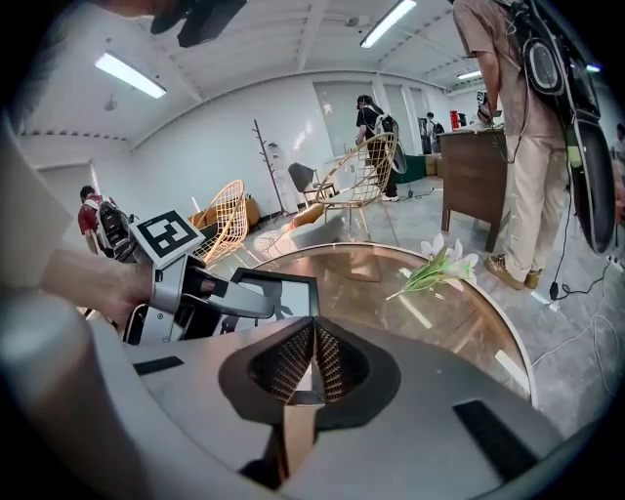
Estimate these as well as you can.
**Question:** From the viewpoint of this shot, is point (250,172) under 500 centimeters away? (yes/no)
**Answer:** yes

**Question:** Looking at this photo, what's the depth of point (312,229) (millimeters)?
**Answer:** 957 millimeters

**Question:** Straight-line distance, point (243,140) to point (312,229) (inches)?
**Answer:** 104.8 inches

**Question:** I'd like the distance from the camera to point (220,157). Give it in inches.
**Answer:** 92.2 inches

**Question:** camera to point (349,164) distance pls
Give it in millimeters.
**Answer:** 2492 millimeters

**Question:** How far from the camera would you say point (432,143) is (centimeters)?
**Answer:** 281.3 centimeters

